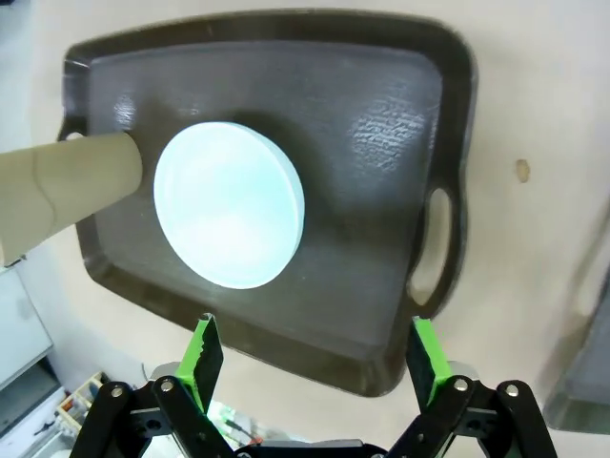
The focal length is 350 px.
In this image, the depth of the point at x=75, y=420 is roughly 236.2 centimeters.
Between the point at x=78, y=81 and the point at x=172, y=16, the nearer to the camera turns out to be the point at x=172, y=16.
The distance from the camera to the light blue bowl near x=229, y=204 is 21.7 centimeters.
Along the camera's viewing axis, the point at x=342, y=215 is 24.7 centimeters out.
The distance from the camera to the point at x=162, y=182 is 23.0 centimeters.
In camera coordinates, the point at x=42, y=364 has a depth of 388.1 centimeters.
From the viewpoint of this photo, the point at x=415, y=328 is 12.7 centimeters away.
